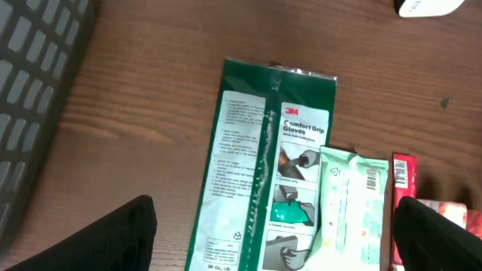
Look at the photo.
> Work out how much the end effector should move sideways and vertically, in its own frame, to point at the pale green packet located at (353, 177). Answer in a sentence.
In the end effector's frame, pointing the fingers straight at the pale green packet located at (353, 177) calls for a shift of 3.6 inches right and 5.6 inches down.
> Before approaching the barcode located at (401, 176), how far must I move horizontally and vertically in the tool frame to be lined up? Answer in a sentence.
The alignment correction needed for the barcode located at (401, 176) in the gripper frame is 6.1 inches right and 6.1 inches down.
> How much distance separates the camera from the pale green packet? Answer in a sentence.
Relative to the camera, the pale green packet sits at a depth of 12.9 inches.
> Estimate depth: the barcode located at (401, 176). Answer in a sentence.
The camera sees the barcode located at (401, 176) at a depth of 13.7 inches.
